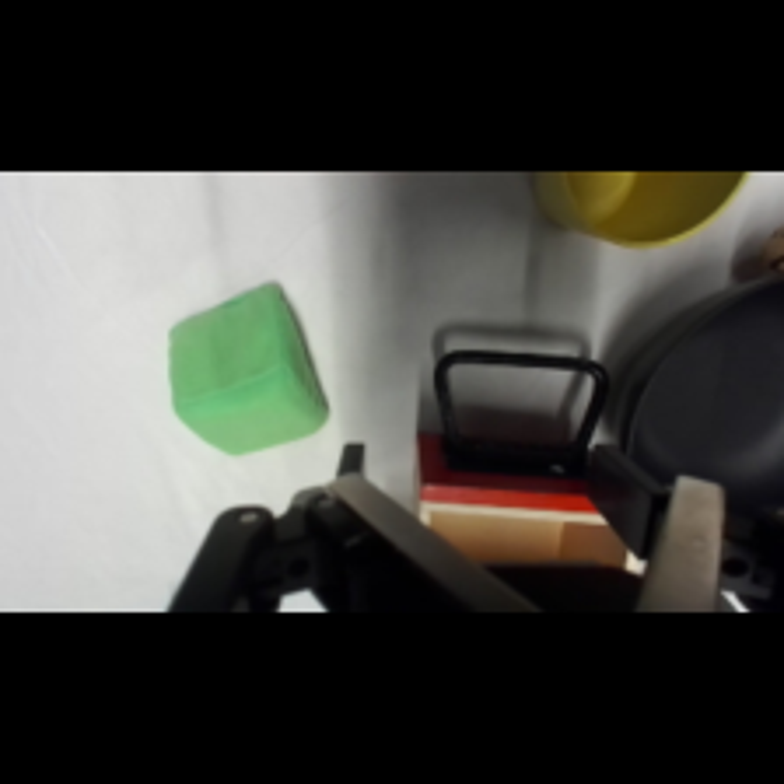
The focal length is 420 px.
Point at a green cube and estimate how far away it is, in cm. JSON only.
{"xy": [250, 372], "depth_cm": 24.8}
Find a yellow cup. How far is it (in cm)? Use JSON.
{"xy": [638, 197], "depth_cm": 24.1}
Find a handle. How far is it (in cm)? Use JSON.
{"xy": [519, 407], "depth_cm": 29.4}
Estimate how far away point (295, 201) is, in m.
0.255
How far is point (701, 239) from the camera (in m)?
0.257
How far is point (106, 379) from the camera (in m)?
0.296
